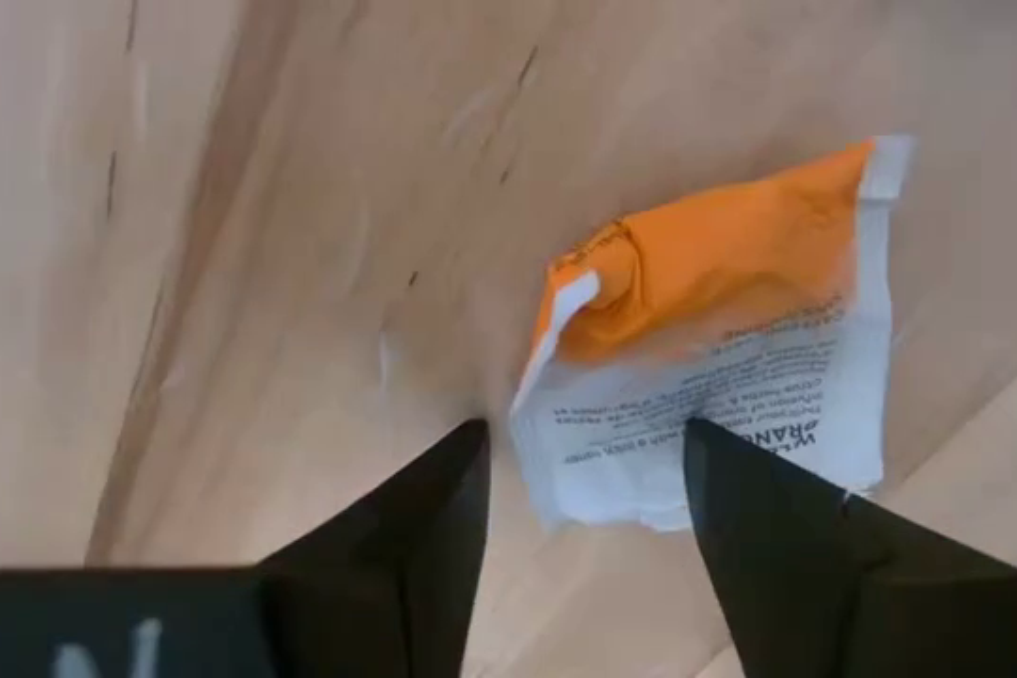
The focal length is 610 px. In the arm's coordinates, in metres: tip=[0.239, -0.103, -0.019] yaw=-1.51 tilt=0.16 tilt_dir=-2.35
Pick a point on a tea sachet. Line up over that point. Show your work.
Tea sachet: pixel (718, 349)
Going straight down, the gripper lands at: (590, 450)
Offset right in the picture ~ 0.018 m
Offset up in the picture ~ 0.023 m
Picture right, in the arm's axes = (cos(yaw), sin(yaw)) = (cos(-1.51), sin(-1.51)) = (0.061, -0.998)
Picture up, in the arm's axes = (-sin(yaw), cos(yaw)) = (0.998, 0.061)
Move = offset right * picture right + offset up * picture up = 0.018 * (0.061, -0.998) + 0.023 * (0.998, 0.061) = (0.024, -0.017) m
Goal = tip + move = (0.239, -0.103) + (0.024, -0.017) = (0.263, -0.120) m
Distance to move = sqrt(0.024**2 + (-0.017)**2) = 0.029 m
Lined up already (within 0.02 m)? 0.029 >= 0.02, so no
